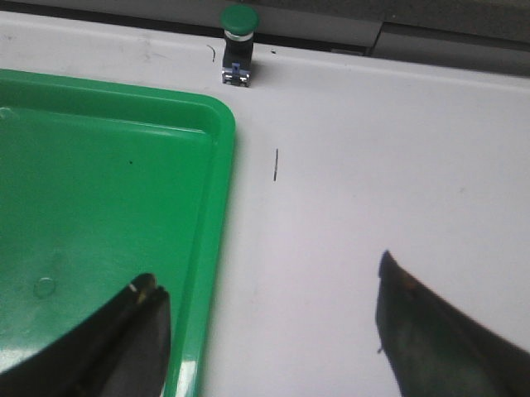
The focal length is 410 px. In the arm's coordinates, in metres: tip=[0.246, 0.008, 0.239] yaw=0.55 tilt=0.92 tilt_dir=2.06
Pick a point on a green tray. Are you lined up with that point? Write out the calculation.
Green tray: at (114, 169)
Spot straight below the gripper: (253, 389)
Error right in the picture ≈ -0.128 m
Error up in the picture ≈ 0.184 m
Picture right, in the arm's axes = (cos(yaw), sin(yaw)) = (cos(0.55), sin(0.55)) = (0.853, 0.523)
Picture up, in the arm's axes = (-sin(yaw), cos(yaw)) = (-0.523, 0.853)
Move = error right * picture right + error up * picture up = -0.128 * (0.853, 0.523) + 0.184 * (-0.523, 0.853) = (-0.205, 0.090) m
Goal = tip + move = (0.246, 0.008) + (-0.205, 0.090) = (0.041, 0.098) m
Distance to move = sqrt((-0.205)^2 + 0.090^2) = 0.224 m
Lined up (within 0.02 m)? 0.224 >= 0.02, so no
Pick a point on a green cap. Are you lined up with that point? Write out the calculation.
Green cap: at (240, 20)
Spot straight below the gripper: (253, 389)
Error right in the picture ≈ -0.013 m
Error up in the picture ≈ 0.307 m
Picture right, in the arm's axes = (cos(yaw), sin(yaw)) = (cos(0.55), sin(0.55)) = (0.853, 0.523)
Picture up, in the arm's axes = (-sin(yaw), cos(yaw)) = (-0.523, 0.853)
Move = error right * picture right + error up * picture up = -0.013 * (0.853, 0.523) + 0.307 * (-0.523, 0.853) = (-0.172, 0.255) m
Goal = tip + move = (0.246, 0.008) + (-0.172, 0.255) = (0.074, 0.263) m
Distance to move = sqrt((-0.172)^2 + 0.255^2) = 0.308 m
Lined up (within 0.02 m)? 0.308 >= 0.02, so no
